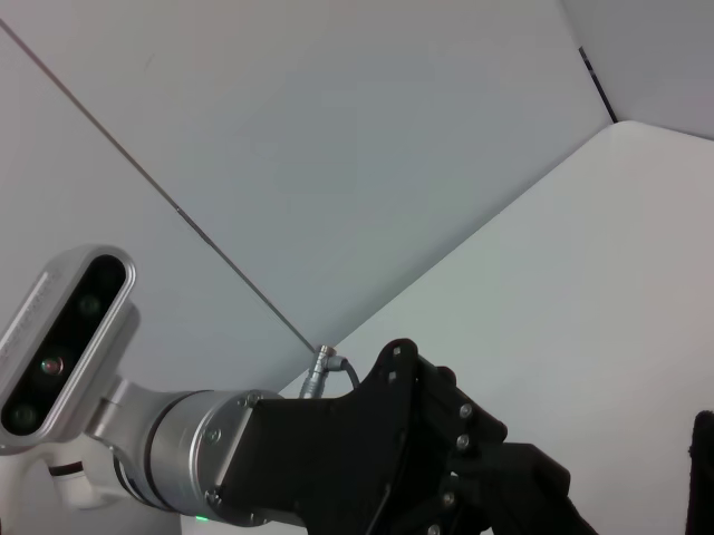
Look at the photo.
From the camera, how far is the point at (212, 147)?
It's roughly 0.633 m from the lens.
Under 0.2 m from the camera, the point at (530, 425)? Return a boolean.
False
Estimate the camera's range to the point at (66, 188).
Around 0.607 m.
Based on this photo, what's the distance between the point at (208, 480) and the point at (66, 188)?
The distance is about 0.415 m.
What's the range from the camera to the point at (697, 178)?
Its depth is about 0.581 m.
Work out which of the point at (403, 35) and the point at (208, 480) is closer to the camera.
The closer one is the point at (208, 480).
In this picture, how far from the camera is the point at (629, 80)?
Roughly 0.683 m.
